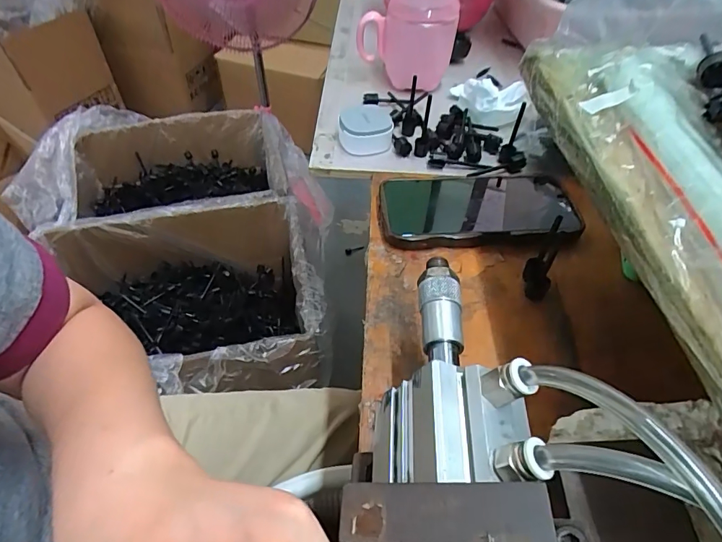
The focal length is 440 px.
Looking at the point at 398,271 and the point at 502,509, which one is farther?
the point at 398,271

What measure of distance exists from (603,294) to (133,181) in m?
1.039

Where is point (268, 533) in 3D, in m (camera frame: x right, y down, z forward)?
(-0.029, 0.082, 0.135)

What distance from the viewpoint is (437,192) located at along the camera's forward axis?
0.415 meters

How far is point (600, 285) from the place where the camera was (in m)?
0.347

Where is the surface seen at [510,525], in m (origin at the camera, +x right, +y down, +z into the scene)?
(0.047, 0.080, 0.139)

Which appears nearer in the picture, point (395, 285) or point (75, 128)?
point (395, 285)

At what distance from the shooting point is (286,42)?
1318 mm

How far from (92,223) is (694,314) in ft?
2.746

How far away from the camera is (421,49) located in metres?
0.547

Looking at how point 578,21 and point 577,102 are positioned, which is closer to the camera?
point 577,102

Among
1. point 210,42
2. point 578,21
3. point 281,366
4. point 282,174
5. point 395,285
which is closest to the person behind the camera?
point 395,285

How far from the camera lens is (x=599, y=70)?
10.35 inches

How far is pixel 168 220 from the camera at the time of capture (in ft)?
2.503

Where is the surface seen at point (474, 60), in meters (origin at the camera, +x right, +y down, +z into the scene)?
(0.153, -0.284, 0.597)

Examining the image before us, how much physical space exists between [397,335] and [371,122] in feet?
0.758

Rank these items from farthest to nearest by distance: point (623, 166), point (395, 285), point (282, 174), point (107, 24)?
point (107, 24) > point (282, 174) > point (395, 285) > point (623, 166)

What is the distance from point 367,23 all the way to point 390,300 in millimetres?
361

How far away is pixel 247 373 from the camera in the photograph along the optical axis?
0.595 metres

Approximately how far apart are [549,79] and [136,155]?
97.2 cm

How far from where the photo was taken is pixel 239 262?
867 millimetres

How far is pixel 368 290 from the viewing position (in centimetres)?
33.6

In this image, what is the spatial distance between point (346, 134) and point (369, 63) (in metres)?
0.154
